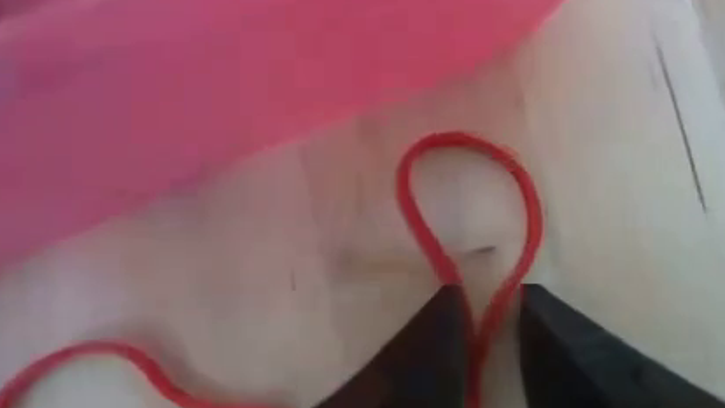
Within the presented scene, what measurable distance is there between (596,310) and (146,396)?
0.077 metres

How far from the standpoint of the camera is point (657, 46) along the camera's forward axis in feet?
0.328

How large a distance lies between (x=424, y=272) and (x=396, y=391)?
0.116 ft

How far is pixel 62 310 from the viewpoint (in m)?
0.101

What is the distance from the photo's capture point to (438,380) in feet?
0.222

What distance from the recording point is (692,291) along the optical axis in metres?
0.094

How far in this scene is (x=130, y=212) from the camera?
0.336 ft

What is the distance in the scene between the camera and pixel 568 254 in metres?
0.096

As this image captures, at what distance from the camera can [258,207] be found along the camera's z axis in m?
0.102

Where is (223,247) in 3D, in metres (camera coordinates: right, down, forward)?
(-0.023, 0.008, 0.101)

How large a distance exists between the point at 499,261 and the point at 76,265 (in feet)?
0.236

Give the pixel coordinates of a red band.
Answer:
(471, 242)

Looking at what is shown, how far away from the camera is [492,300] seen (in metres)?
0.097

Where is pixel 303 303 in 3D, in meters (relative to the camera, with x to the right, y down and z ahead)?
(-0.010, 0.017, 0.099)

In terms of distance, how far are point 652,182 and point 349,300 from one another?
0.058 meters
